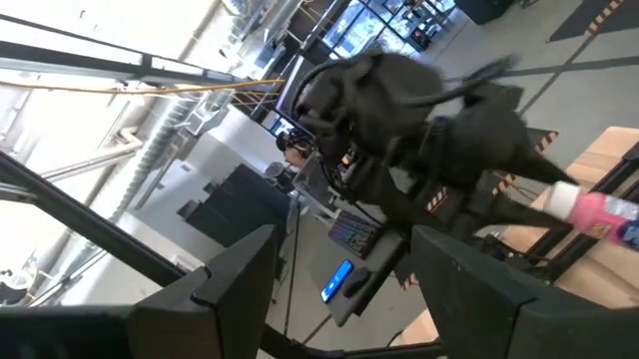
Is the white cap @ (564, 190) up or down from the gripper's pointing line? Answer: down
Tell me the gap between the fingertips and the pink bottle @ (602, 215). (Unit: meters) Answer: ~0.285 meters
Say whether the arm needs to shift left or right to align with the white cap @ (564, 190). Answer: right
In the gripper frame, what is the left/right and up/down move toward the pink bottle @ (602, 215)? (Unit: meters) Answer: right: 0.233 meters, then down: 0.068 meters
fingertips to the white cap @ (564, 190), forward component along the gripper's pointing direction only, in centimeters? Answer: ~17.0 centimeters
